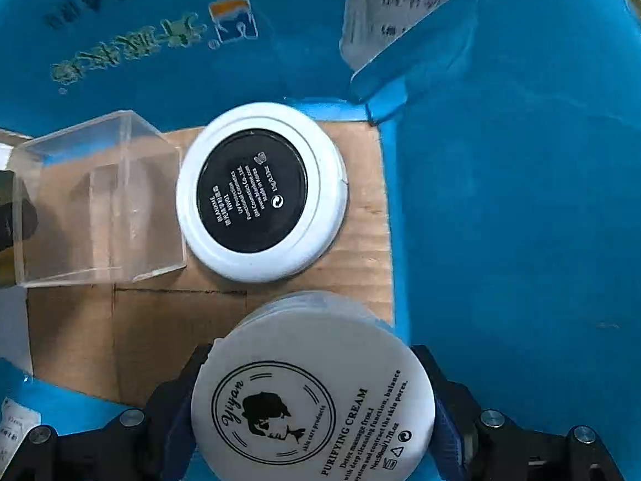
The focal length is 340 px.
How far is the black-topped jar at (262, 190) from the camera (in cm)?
13.1
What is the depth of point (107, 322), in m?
0.169
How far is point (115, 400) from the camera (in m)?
0.169
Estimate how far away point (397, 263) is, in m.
0.149
